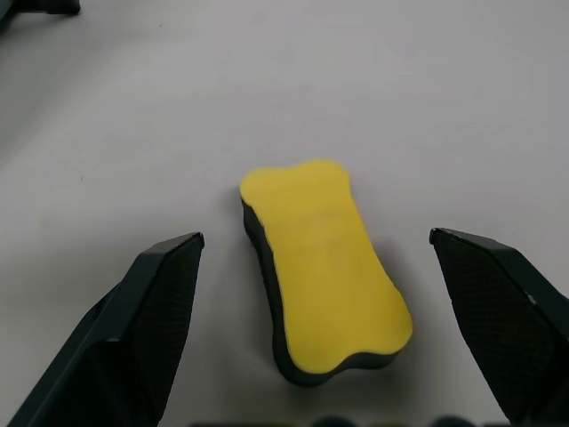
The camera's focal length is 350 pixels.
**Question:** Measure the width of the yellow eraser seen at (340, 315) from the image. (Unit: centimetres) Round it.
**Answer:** 3 cm or so.

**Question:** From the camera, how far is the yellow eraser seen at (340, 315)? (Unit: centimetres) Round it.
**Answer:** I'd say 9 cm.

